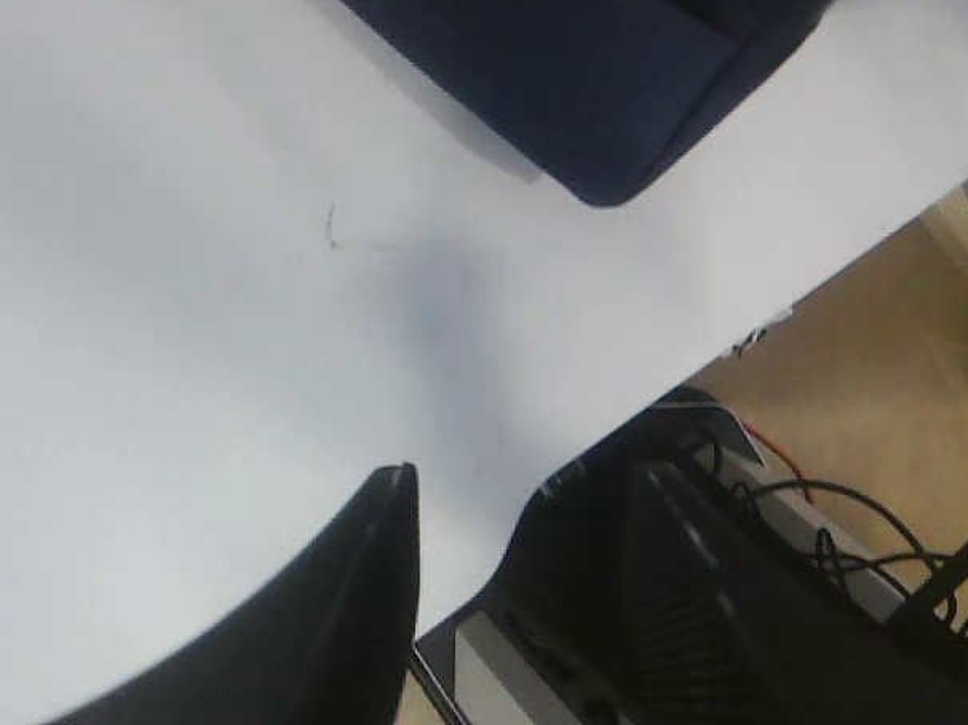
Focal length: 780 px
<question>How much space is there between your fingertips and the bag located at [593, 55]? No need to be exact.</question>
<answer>Roughly 18 centimeters.</answer>
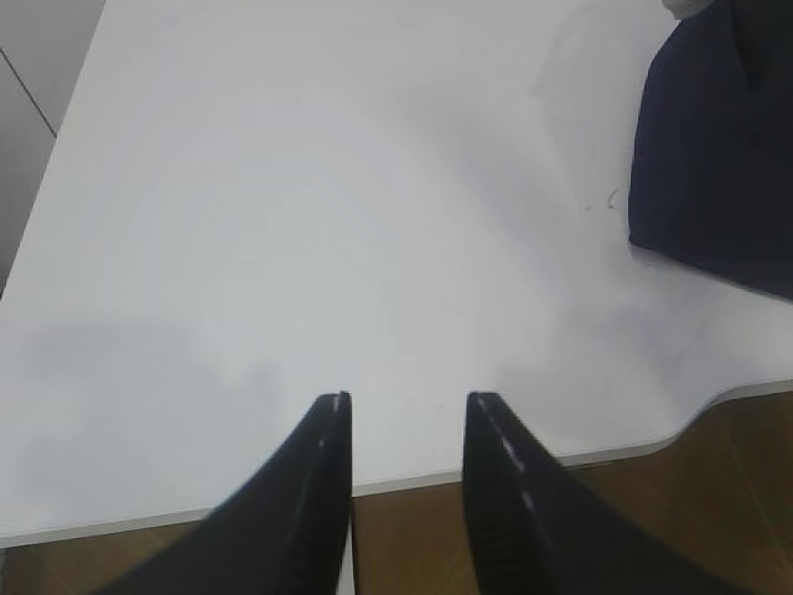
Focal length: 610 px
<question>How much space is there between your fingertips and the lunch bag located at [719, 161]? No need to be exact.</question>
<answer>Roughly 32 centimeters.</answer>
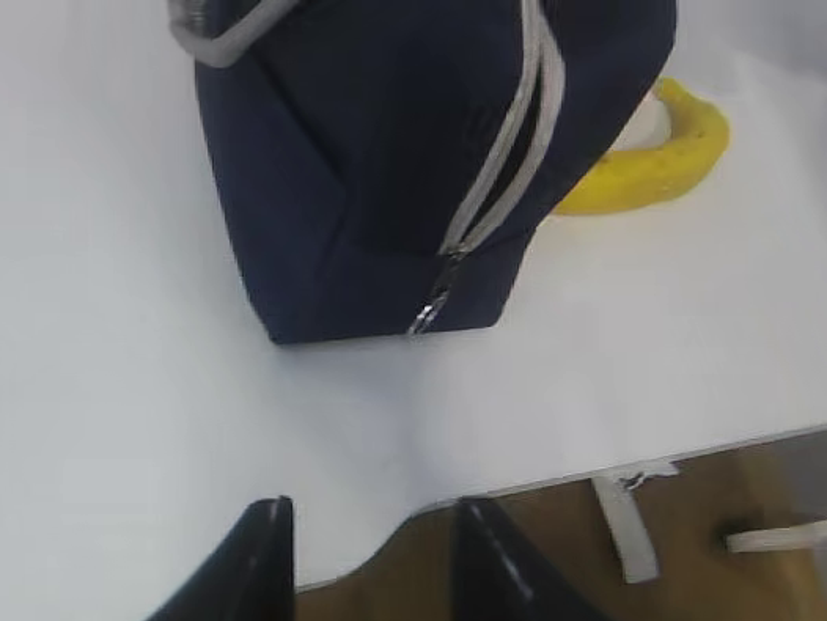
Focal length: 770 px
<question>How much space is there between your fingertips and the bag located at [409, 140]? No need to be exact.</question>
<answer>Roughly 21 centimeters.</answer>
